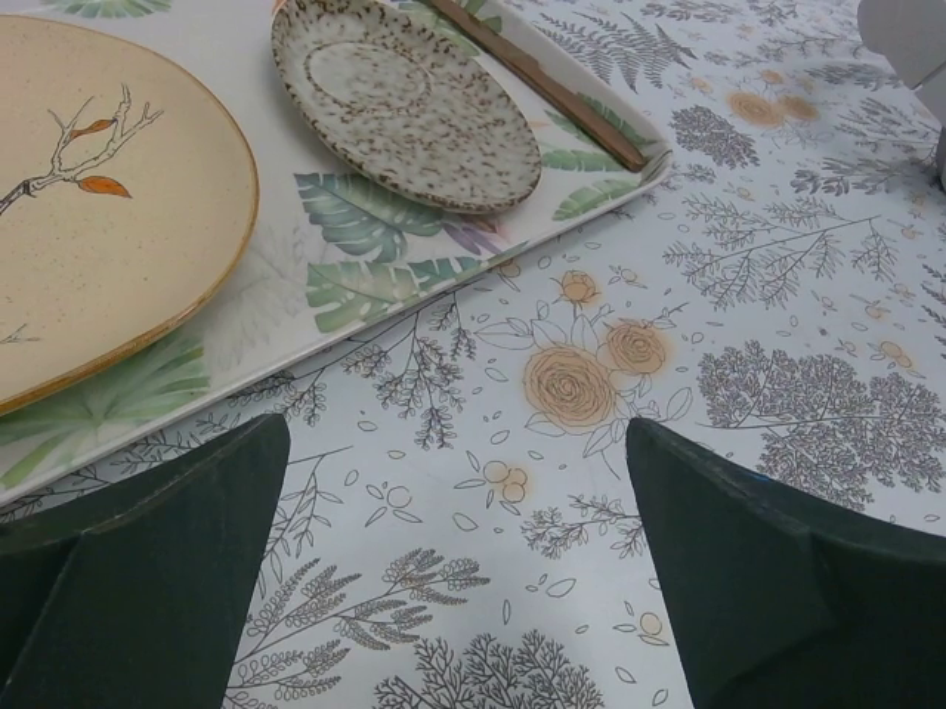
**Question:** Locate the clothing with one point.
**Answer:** I don't see the clothing anywhere in the frame.

